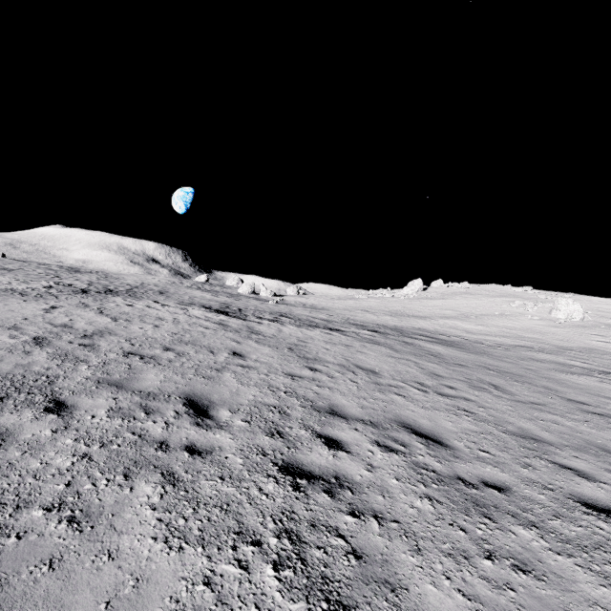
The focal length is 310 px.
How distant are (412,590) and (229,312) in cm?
1839

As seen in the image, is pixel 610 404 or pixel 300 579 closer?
pixel 300 579

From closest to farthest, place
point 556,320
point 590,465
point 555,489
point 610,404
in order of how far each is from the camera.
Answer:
point 555,489, point 590,465, point 610,404, point 556,320

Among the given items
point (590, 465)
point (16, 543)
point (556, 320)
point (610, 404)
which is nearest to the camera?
point (16, 543)

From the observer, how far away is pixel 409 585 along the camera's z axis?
2549 millimetres

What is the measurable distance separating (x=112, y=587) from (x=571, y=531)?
4.71 metres

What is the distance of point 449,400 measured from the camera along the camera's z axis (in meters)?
7.83

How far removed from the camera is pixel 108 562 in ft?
7.66

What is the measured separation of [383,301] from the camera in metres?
48.6

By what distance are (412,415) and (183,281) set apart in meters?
58.2

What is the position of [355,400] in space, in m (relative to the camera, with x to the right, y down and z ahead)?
(1.12, 2.12, 6.82)

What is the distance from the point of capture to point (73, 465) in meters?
3.34

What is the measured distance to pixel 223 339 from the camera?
436 inches

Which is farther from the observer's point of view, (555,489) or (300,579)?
(555,489)

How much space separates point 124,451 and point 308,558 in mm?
2525

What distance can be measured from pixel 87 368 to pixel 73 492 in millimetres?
3960

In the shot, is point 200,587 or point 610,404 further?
point 610,404

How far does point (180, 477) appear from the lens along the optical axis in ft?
11.2

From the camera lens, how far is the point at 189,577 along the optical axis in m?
2.33

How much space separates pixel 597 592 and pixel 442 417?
12.5ft

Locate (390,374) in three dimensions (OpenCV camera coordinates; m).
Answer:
(2.67, 2.16, 9.55)

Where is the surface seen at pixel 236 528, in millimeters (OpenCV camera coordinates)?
(-646, 2082, 2854)

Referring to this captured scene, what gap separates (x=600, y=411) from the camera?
8617mm
